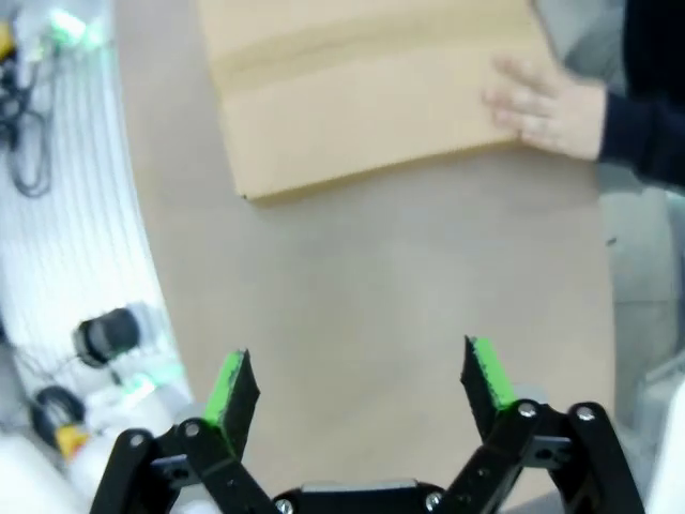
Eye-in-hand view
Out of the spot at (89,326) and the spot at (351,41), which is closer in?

the spot at (351,41)

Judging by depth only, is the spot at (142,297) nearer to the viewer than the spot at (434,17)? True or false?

false

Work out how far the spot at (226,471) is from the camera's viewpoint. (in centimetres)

8.1 cm

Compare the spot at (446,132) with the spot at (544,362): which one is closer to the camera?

the spot at (446,132)

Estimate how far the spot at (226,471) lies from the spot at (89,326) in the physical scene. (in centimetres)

56.1 cm

